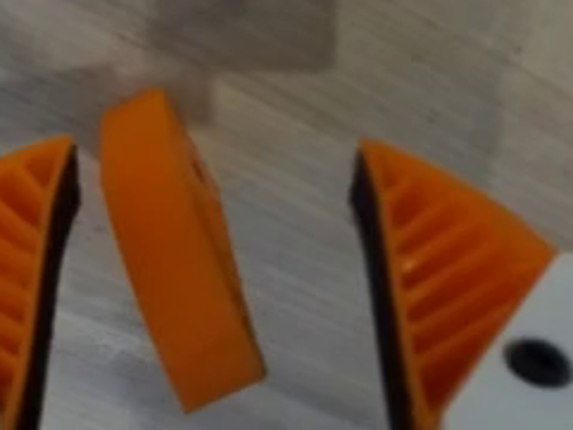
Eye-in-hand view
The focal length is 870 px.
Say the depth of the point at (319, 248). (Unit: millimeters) Looks like 276 millimeters.
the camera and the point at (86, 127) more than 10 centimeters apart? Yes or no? yes
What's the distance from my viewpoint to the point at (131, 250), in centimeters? The camera is 18.6 centimeters from the point at (131, 250).
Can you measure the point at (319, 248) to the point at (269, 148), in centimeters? It comes to 3.9 centimeters.
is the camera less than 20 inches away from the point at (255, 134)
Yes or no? yes
